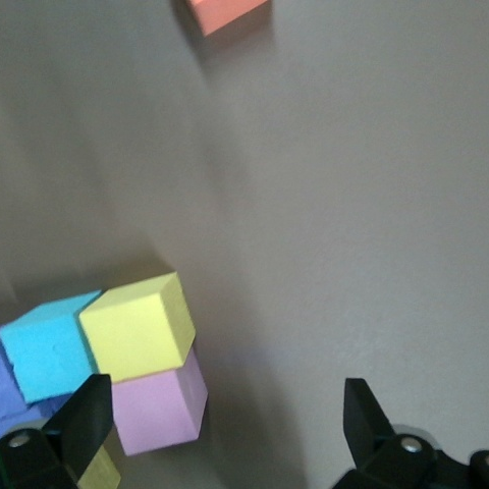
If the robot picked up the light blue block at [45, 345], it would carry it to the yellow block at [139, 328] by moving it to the right in the frame.
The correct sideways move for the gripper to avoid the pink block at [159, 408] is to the right.
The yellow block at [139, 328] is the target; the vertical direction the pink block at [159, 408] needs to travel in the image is up.
